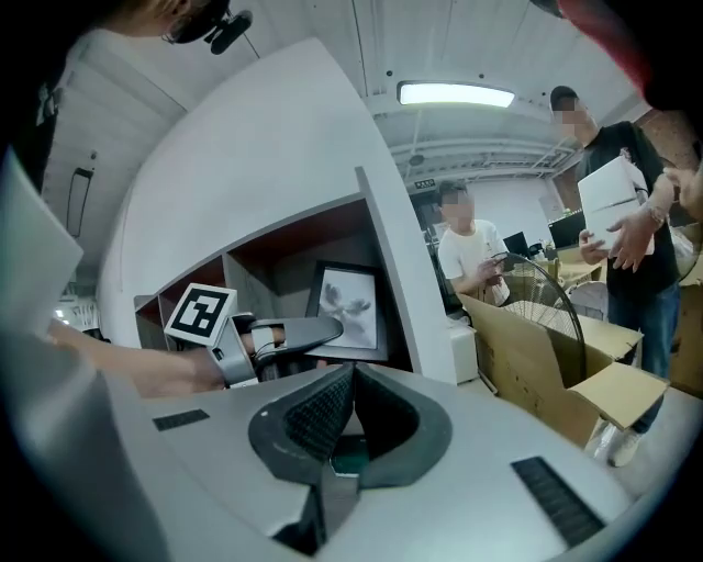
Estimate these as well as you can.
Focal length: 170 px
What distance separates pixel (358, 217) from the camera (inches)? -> 10.4 in
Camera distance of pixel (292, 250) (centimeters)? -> 33.6 cm
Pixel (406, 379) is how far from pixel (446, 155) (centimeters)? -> 299.5 cm
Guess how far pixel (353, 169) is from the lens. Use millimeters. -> 352 mm
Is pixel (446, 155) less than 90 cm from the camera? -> no
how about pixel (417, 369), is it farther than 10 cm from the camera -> yes
